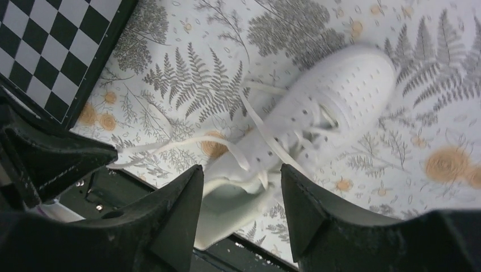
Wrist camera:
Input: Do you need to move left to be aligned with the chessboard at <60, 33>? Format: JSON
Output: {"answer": true}
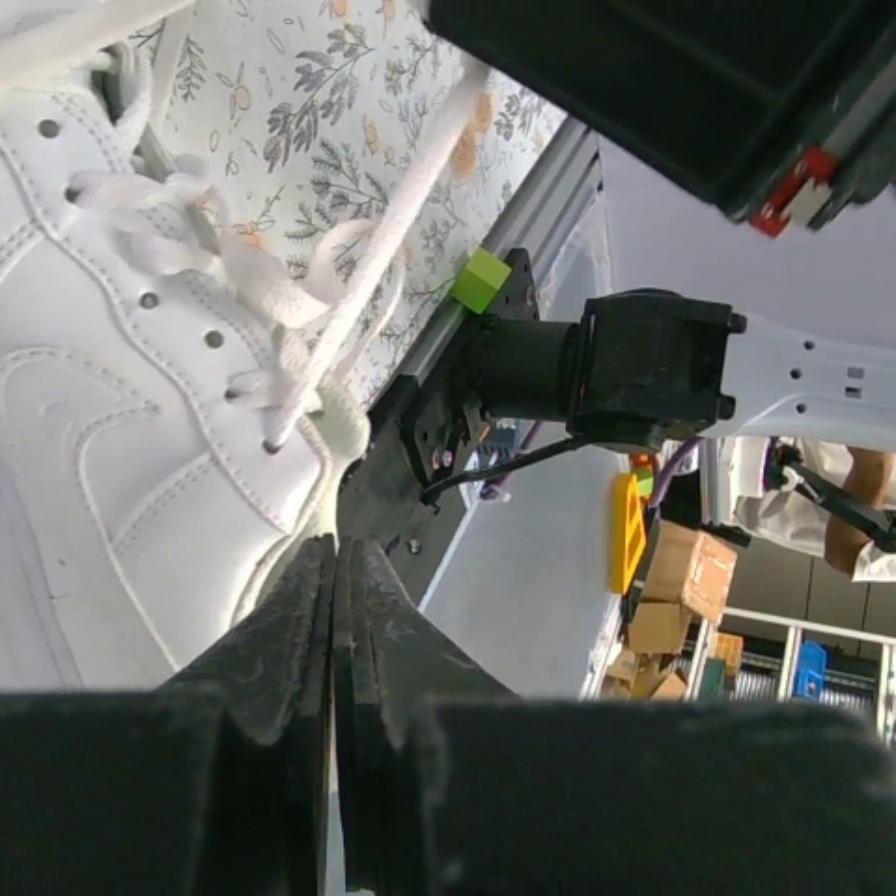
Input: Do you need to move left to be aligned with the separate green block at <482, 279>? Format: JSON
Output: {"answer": false}
